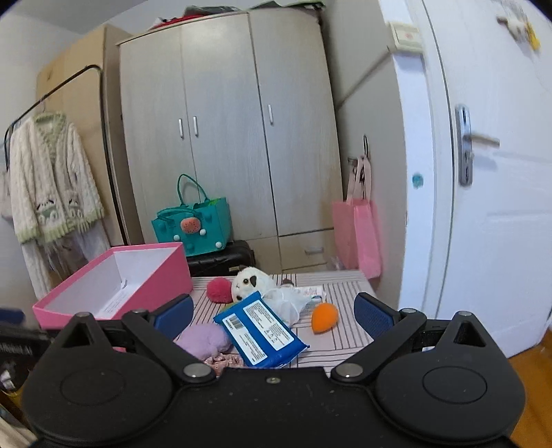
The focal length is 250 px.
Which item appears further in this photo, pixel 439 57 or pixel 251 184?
pixel 251 184

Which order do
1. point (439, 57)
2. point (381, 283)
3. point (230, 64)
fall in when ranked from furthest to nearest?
point (230, 64) > point (381, 283) > point (439, 57)

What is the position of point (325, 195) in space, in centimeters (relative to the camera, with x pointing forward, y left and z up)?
(124.7, -26.1, 21.7)

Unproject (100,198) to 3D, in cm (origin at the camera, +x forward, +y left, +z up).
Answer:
(124.5, 100.2, 24.0)

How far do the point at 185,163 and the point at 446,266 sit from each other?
3.791ft

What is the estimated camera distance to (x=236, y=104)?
1079 mm

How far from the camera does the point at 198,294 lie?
53.2 centimetres

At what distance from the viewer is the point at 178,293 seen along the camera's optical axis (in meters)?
0.479

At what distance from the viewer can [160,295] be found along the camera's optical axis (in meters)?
0.408

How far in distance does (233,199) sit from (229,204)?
33 mm

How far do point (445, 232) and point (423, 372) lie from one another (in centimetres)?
71.8

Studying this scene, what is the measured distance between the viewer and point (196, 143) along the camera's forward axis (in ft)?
3.679

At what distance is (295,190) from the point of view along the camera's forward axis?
1230 mm

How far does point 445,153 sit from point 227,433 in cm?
73.4

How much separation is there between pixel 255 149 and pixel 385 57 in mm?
750

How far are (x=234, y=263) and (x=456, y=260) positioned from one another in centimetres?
84.8

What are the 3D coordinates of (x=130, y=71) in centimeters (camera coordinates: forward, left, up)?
(96.3, 72.9, 86.4)

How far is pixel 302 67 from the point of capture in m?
1.037

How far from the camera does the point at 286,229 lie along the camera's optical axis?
1.288 meters

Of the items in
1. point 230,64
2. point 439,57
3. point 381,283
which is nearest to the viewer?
point 439,57

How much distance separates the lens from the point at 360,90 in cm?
80.2

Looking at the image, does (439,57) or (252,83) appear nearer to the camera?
(439,57)
